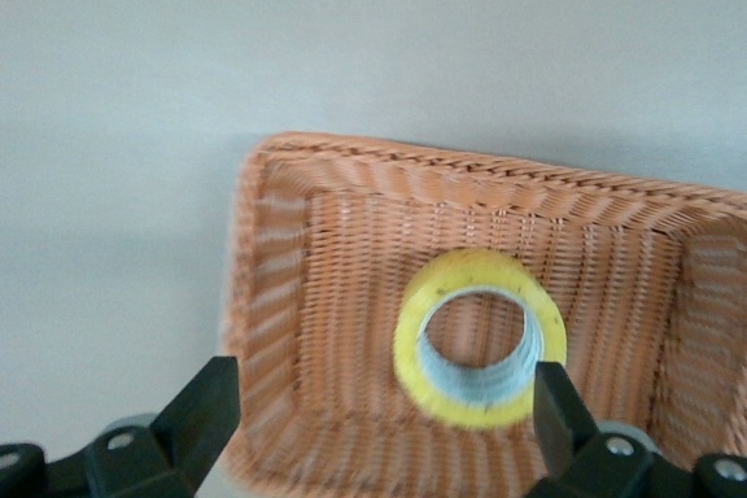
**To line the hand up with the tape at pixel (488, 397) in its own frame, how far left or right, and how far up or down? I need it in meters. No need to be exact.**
Right: 0.06m / down: 0.09m.

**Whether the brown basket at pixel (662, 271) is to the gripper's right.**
Yes.

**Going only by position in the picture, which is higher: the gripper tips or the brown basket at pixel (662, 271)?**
The brown basket at pixel (662, 271).

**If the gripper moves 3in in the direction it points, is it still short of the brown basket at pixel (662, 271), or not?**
Yes.

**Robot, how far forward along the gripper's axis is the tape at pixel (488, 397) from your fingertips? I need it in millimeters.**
169mm.

